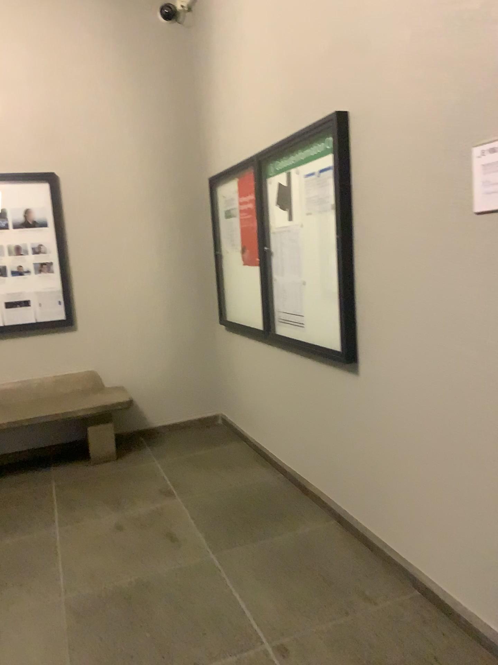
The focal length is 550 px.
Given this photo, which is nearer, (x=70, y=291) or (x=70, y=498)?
(x=70, y=498)

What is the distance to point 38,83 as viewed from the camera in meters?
3.97

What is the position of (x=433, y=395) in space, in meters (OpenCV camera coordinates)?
(0.70, 0.26, 2.10)

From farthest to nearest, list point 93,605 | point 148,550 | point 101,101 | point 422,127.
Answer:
point 101,101
point 148,550
point 93,605
point 422,127

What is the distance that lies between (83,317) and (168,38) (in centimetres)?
223

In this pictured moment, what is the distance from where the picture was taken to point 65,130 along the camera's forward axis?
4.06m

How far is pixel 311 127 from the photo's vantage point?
2.72 meters

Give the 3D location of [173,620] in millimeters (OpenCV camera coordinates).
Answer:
(-295, 1175, 2197)

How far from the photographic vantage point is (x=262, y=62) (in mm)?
3240

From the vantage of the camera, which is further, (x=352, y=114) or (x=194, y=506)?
(x=194, y=506)

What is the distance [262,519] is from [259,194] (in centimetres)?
190

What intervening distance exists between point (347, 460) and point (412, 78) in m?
1.76

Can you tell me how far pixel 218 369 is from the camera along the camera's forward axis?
4.67 m

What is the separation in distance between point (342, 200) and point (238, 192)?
1.47 metres

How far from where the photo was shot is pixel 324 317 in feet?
9.45

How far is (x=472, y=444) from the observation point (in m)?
1.92

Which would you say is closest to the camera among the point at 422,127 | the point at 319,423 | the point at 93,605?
the point at 422,127

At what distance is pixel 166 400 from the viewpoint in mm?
4539

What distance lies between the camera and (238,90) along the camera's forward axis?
3.63m

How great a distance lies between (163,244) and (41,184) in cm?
99

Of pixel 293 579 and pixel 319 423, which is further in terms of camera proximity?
pixel 319 423

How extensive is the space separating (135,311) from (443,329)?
2.87 m

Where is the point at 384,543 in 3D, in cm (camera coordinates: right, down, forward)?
(62, 99, 252)
